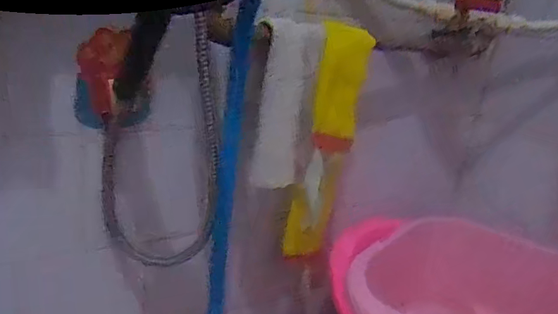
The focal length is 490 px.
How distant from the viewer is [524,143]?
821mm

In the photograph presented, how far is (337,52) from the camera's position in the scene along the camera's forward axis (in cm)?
57.5

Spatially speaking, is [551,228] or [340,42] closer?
[340,42]

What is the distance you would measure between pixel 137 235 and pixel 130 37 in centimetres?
24.3

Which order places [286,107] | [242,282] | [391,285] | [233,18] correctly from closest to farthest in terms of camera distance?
1. [233,18]
2. [286,107]
3. [242,282]
4. [391,285]

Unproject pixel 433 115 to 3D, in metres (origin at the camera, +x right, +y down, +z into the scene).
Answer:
(0.265, -0.071, 0.836)

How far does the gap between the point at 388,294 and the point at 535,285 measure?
235mm

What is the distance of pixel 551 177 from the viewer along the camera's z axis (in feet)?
2.607

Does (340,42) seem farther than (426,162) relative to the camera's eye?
No

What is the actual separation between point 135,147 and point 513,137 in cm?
63.2

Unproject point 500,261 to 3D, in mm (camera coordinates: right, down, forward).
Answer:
(354, 166, 774)

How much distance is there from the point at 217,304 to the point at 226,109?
252 millimetres

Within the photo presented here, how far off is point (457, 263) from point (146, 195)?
20.70 inches

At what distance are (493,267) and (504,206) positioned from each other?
14.7cm

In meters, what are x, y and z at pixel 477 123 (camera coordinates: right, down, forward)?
(0.360, -0.061, 0.877)

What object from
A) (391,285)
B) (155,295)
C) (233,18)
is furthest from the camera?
(391,285)

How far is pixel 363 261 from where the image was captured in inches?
25.59

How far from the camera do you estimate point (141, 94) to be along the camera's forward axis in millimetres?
551

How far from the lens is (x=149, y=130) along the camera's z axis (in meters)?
0.573

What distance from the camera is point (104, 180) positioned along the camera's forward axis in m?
0.565

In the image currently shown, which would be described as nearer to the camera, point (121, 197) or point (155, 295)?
point (121, 197)

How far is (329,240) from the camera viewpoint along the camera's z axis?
0.796 m

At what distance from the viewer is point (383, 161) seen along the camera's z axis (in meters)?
0.809
